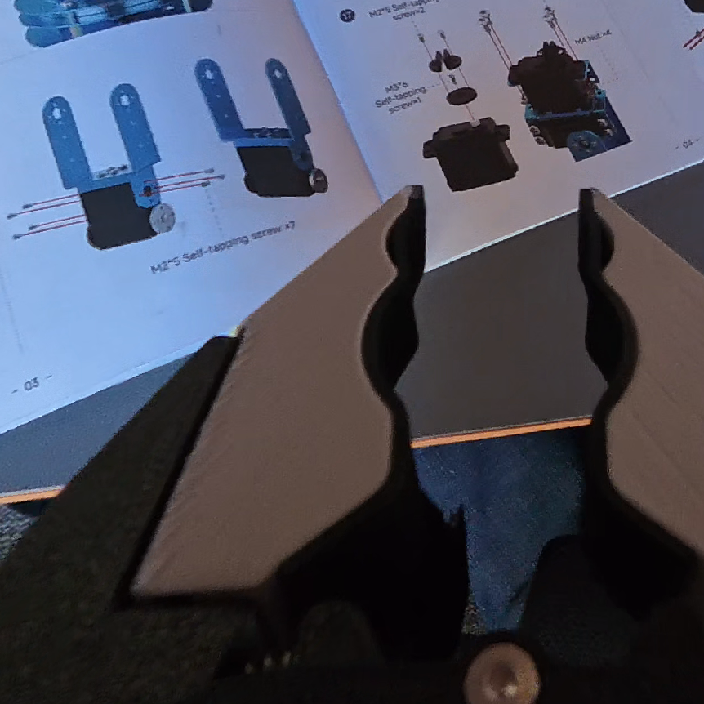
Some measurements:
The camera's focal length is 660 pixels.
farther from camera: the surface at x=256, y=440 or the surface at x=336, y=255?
The surface at x=336, y=255.
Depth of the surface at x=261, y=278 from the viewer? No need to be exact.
7 in.
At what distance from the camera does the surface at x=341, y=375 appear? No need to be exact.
4 in.
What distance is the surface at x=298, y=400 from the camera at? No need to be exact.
3 in.
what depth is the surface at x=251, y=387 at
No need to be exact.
4 in.
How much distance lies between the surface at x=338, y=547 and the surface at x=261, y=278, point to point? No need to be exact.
5 in.
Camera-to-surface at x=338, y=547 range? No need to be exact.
3 in.
